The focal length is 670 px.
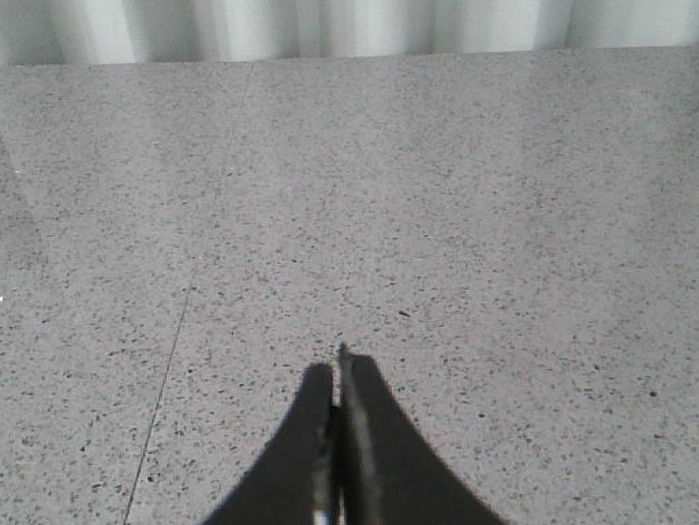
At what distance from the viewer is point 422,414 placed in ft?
1.055

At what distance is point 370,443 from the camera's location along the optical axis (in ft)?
0.284

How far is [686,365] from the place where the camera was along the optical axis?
1.128 ft

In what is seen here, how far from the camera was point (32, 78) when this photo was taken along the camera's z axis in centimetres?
61.9

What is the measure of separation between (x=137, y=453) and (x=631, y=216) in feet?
1.070

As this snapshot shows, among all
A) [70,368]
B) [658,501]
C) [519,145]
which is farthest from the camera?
[519,145]

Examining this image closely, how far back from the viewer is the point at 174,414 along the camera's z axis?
32.3 cm

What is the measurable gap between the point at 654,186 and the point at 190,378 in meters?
0.332

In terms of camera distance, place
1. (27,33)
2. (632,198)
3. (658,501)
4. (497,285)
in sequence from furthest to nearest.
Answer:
1. (27,33)
2. (632,198)
3. (497,285)
4. (658,501)

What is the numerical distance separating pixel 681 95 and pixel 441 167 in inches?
9.30

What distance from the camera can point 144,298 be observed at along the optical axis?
0.384 m

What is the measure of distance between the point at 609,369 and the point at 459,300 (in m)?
0.083

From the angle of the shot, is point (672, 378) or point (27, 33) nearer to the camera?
point (672, 378)

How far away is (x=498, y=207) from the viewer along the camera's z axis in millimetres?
449

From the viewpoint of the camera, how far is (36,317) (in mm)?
374

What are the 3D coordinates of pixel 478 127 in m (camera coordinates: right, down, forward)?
(0.102, -0.106, 0.531)

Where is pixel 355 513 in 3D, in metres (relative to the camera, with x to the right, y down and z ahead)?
(0.001, 0.032, 0.088)

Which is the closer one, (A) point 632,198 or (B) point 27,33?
(A) point 632,198

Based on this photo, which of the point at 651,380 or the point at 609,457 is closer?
the point at 609,457

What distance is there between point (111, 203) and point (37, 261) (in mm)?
68

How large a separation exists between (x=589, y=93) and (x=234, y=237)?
33.8cm

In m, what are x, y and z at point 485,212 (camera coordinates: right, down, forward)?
(0.089, -0.033, 0.443)

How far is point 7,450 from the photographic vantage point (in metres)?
0.309
